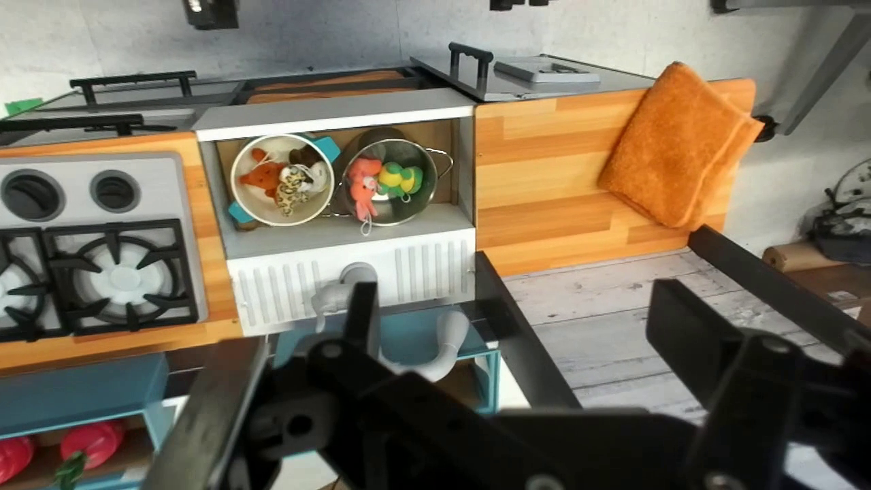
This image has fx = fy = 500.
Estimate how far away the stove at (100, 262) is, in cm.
61.6
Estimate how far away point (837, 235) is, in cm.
163.1
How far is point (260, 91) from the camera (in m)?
0.926
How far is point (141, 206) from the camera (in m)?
0.567
